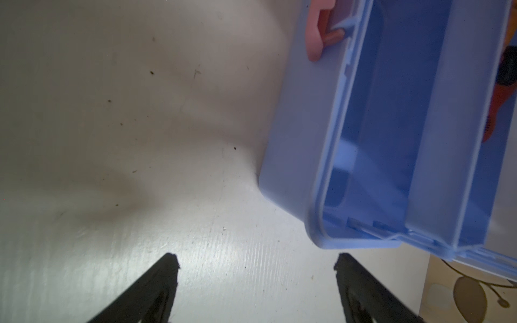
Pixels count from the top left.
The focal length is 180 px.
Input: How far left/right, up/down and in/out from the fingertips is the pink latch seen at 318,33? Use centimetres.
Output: right by 3.7, up by 10.3 and forward by 6.4
